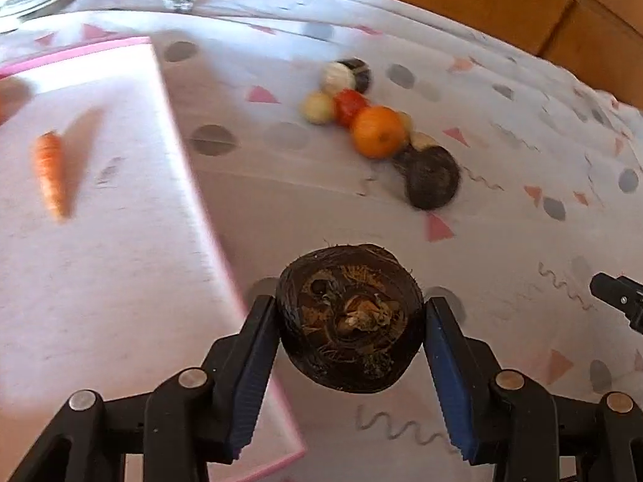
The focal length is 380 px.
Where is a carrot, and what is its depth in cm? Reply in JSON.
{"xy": [49, 168], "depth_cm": 17.1}
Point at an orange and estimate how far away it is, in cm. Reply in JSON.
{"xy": [378, 129], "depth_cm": 26.7}
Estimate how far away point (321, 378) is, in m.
0.10
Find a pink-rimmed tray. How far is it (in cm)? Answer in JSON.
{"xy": [63, 283], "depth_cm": 15.3}
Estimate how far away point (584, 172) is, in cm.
38.8
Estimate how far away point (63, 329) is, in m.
0.14
